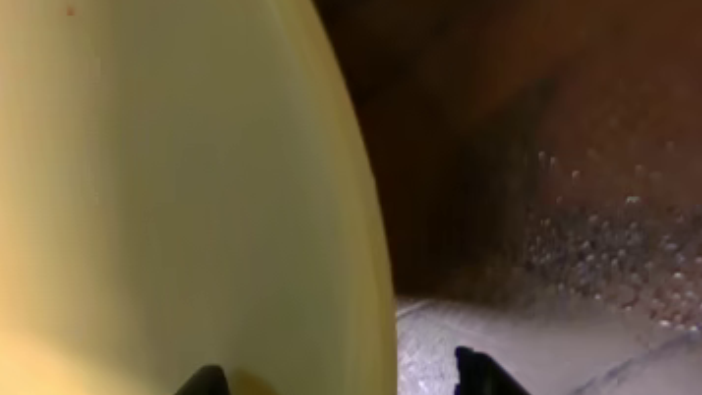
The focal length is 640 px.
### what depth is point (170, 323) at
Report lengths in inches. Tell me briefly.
It's roughly 4.8 inches from the lens.

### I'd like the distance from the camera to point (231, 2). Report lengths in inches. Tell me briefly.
About 4.4 inches from the camera.

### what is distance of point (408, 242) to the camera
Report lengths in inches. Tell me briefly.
I'd say 4.7 inches.

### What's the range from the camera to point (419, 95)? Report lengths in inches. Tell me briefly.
Its depth is about 4.5 inches.

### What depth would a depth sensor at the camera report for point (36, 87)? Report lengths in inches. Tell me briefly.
4.8 inches from the camera.

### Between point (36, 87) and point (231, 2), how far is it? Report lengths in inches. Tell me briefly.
Around 1.7 inches, point to point.

